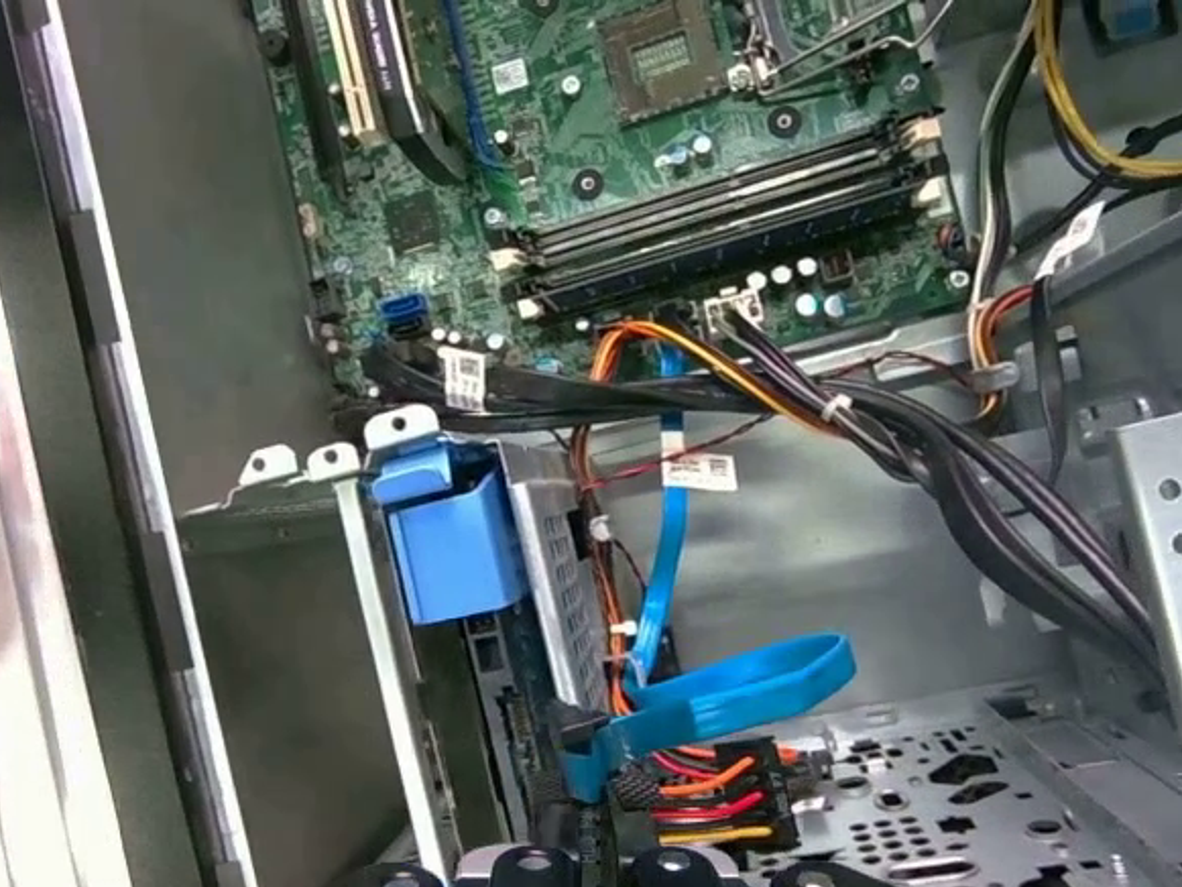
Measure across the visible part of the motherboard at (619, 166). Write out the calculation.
Actual size ~ 24.6 cm
Edge pixels: (297, 198), (939, 136)
Apparent size = sqrt((939 - 297)**2 + (198 - 136)**2) = 645 px
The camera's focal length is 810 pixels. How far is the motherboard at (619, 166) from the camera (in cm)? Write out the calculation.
Depth = focal length * actual size / apparent size = 810 * 24.6 / 645 = 30.9 cm
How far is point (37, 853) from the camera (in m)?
0.401
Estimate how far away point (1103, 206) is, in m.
0.205
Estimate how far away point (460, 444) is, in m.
0.184
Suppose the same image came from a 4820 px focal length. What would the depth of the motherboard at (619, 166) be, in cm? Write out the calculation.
Depth = focal length * actual size / apparent size = 4820 * 24.6 / 645 = 183.8 cm
